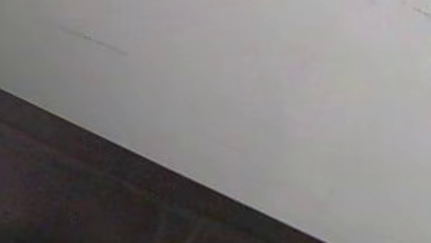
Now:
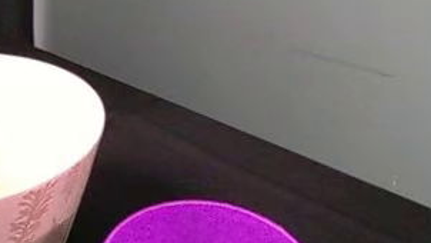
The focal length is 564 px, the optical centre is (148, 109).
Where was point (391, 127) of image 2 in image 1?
[123, 97]
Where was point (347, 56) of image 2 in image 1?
[91, 33]
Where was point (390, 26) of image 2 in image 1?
[126, 11]
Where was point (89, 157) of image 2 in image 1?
out of view
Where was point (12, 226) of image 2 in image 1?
out of view
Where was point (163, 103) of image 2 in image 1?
out of view
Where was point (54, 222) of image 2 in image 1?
out of view
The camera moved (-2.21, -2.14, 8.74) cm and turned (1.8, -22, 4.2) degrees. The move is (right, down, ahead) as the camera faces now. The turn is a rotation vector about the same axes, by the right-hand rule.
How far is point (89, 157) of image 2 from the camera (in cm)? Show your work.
Match in image 1: out of view, so can't triangulate
Depth by eye: about 23.1 cm
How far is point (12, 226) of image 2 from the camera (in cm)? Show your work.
Match in image 1: out of view, so can't triangulate
Depth by eye: about 20.6 cm
